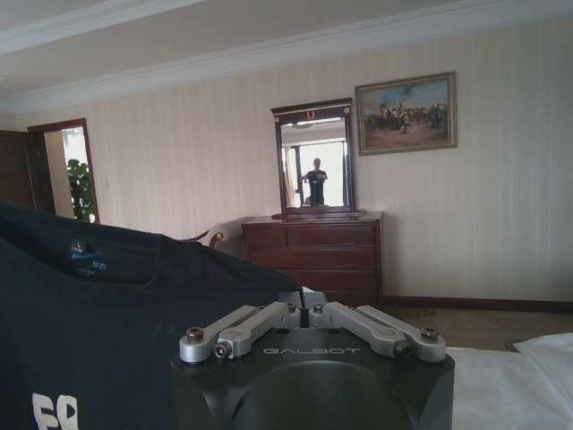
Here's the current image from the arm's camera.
Which is nearer to the camera, would you say: the spot at pixel 546,369 or the spot at pixel 464,261?
The spot at pixel 546,369 is nearer the lens.
Which is nearer to the camera, would you say: the spot at pixel 234,205 or the spot at pixel 557,184?
The spot at pixel 557,184 is nearer the lens.
What depth does the camera see the dark dresser located at 313,258 at, in m?
It's roughly 2.92 metres from the lens.
what depth is the spot at pixel 321,163 at
Report lengths in m.
3.24 metres.
Depth to the spot at pixel 404,111, please. Report lengths in m.
Close to 2.98 metres.
Distance of the spot at pixel 372,12 from camera < 2 metres?
Nope
What's the 3D distance the spot at pixel 372,12 to the spot at pixel 546,369, in m?
I'd say 2.72 metres.
